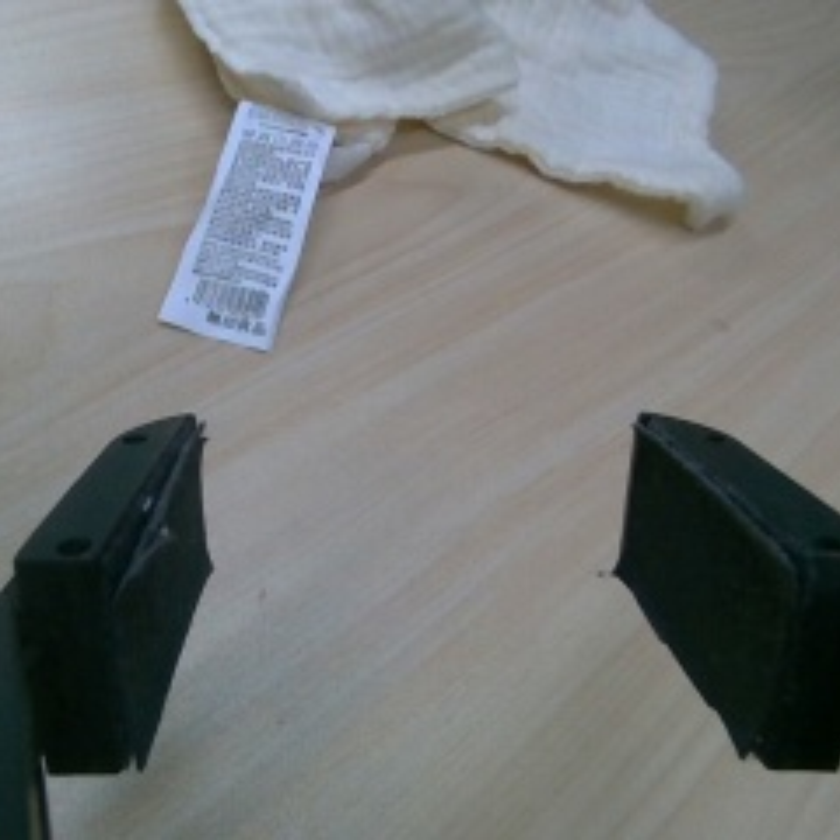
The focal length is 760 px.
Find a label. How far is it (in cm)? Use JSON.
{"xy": [246, 218], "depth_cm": 20.7}
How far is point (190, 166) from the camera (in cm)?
22.5
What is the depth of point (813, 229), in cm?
29.4
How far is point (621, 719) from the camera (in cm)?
15.8
